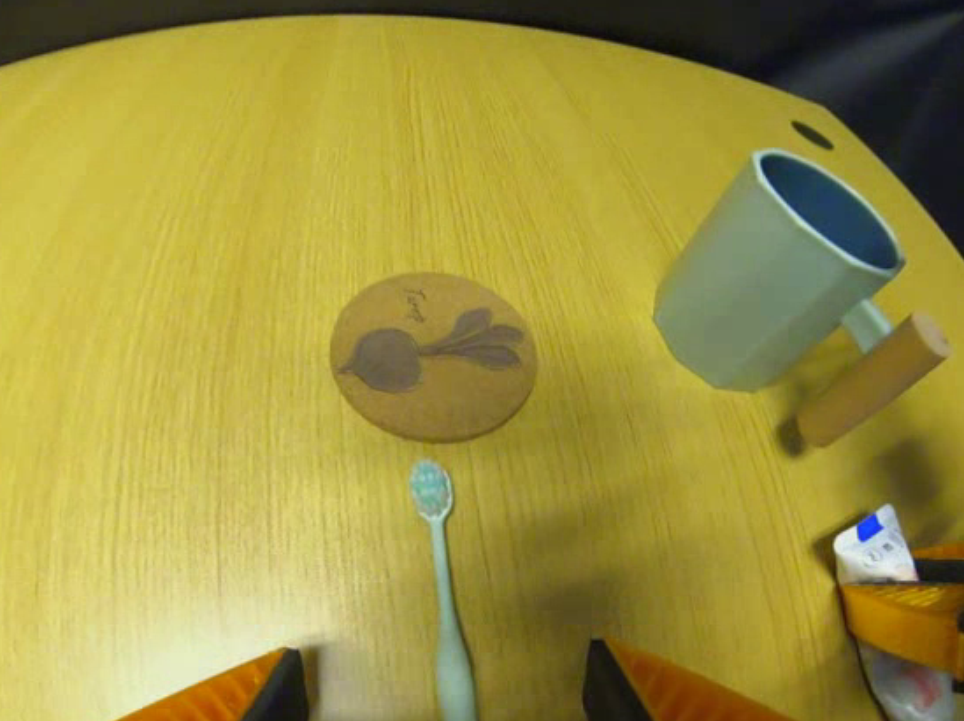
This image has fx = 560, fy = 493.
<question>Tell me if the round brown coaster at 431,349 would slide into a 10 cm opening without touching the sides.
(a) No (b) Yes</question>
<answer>(b) Yes</answer>
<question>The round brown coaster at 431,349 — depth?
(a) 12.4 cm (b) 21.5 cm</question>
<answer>(b) 21.5 cm</answer>
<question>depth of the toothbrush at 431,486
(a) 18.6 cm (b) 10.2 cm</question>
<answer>(a) 18.6 cm</answer>
